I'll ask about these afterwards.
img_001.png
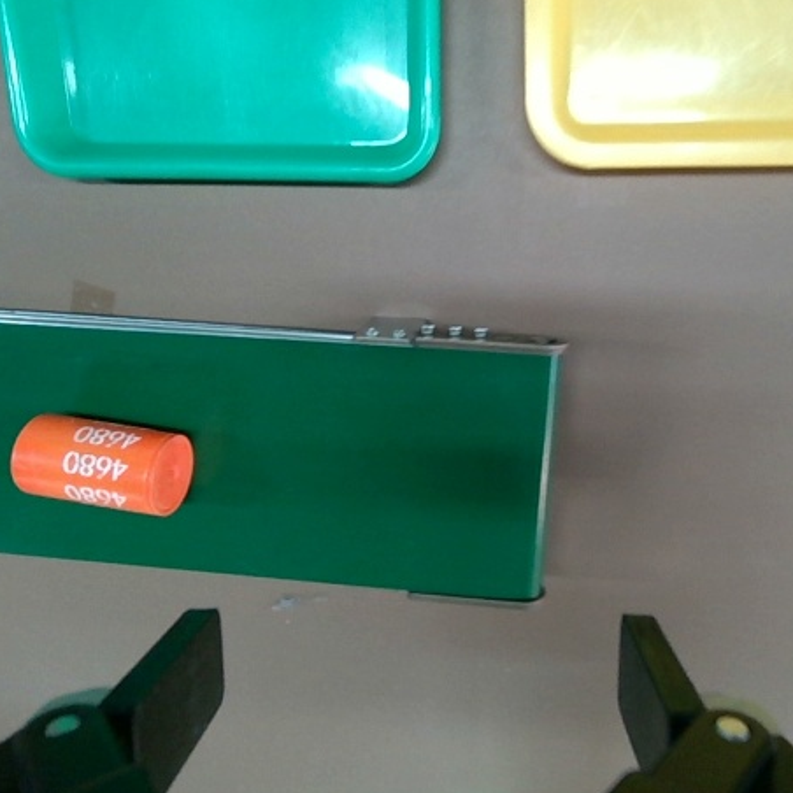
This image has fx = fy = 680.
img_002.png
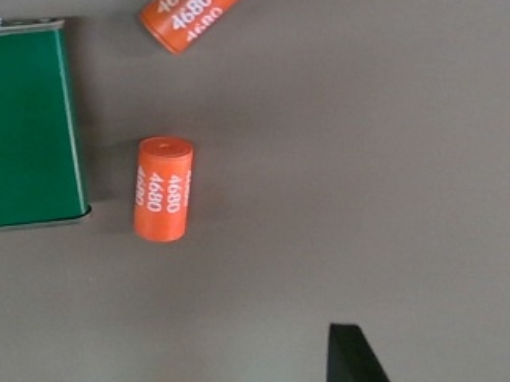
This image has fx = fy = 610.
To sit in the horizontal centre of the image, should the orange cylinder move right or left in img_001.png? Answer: Right.
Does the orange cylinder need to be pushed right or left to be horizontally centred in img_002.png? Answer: Right.
